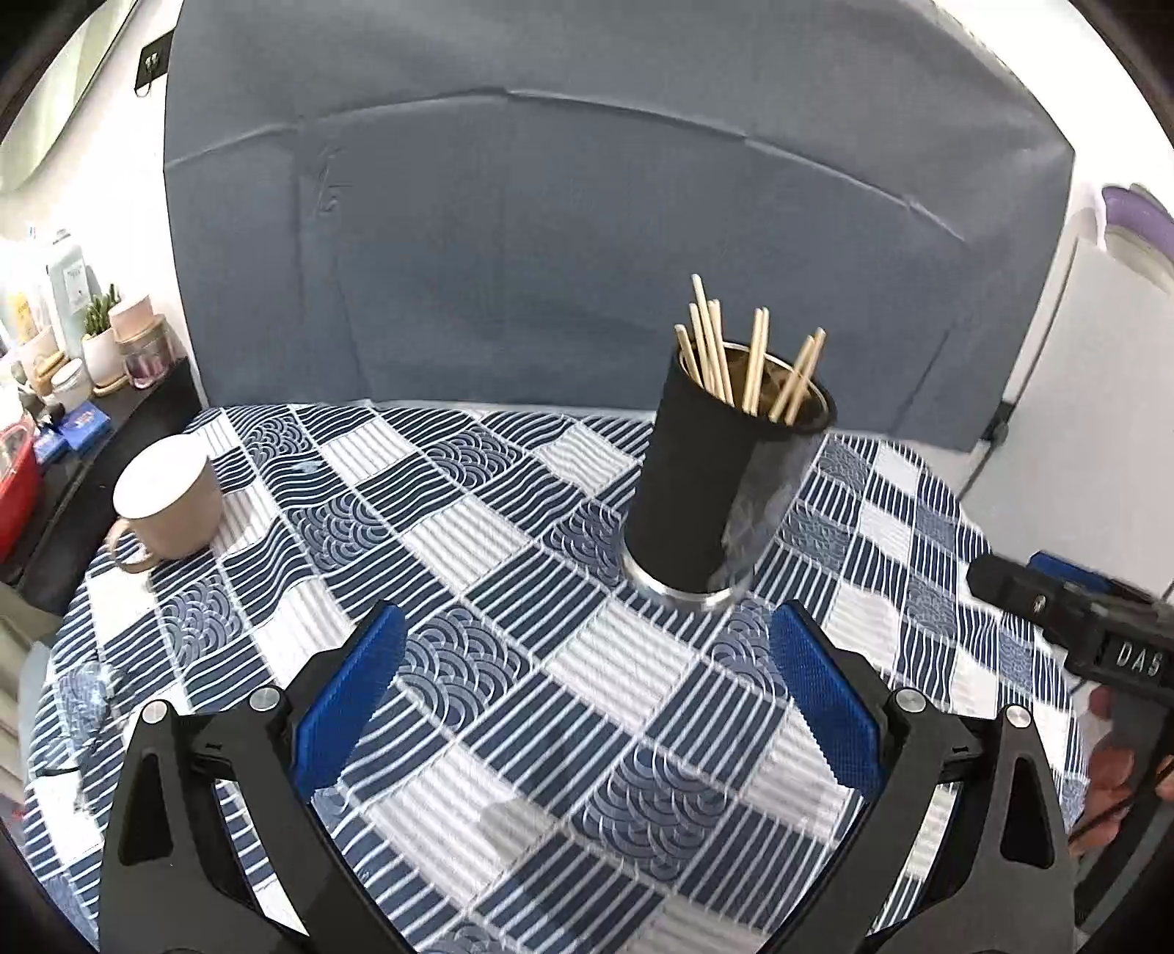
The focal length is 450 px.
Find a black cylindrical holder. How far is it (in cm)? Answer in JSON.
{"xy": [723, 472], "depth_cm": 24.0}
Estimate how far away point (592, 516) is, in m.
0.375
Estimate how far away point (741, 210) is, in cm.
34.7
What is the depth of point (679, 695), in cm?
26.2
